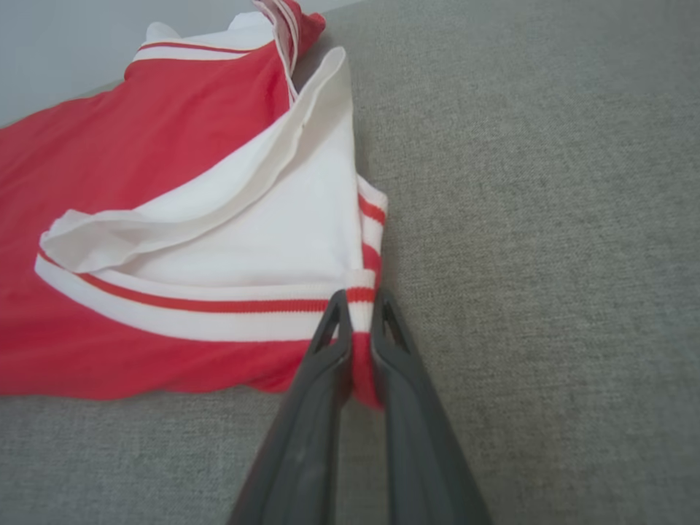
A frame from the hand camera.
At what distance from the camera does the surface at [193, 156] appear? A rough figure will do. ~16 centimeters
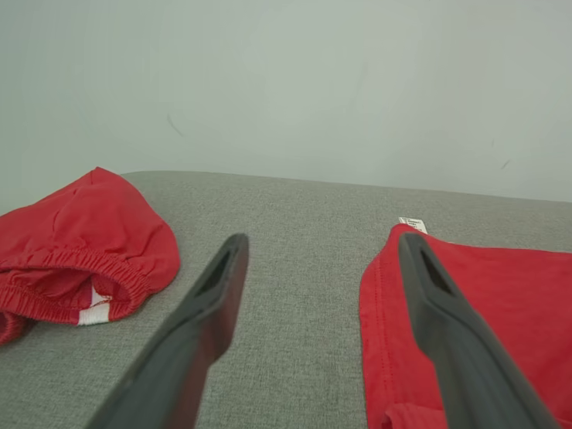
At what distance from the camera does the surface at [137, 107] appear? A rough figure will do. ~62 centimeters
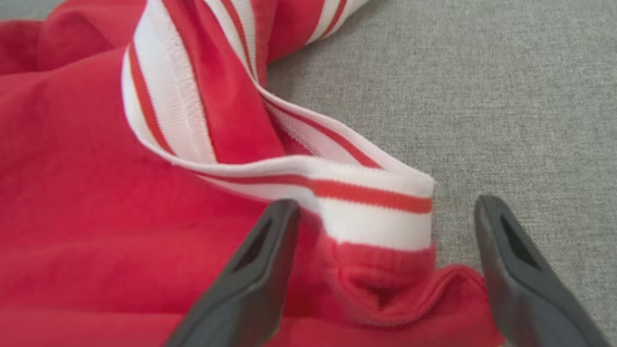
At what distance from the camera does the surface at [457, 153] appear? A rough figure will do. ~13 centimeters
